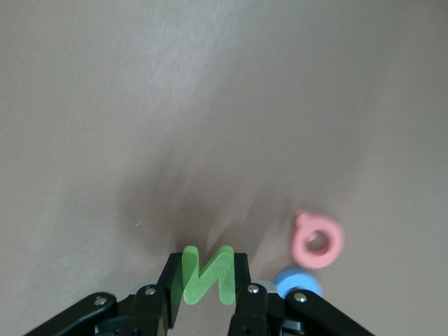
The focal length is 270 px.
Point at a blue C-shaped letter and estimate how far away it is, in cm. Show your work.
Position in the image: (297, 283)
Edge pixels: (274, 284), (319, 282)
Apparent span = √((319 − 274)² + (284 − 282)²) = 45 px
True span ≈ 3.0 cm
Depth = focal length × true span ÷ apparent span = 270 × 3.0 ÷ 45 = 18.0 cm
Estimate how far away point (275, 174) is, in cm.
16.9
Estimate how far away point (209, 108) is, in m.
0.16
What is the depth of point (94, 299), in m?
0.11
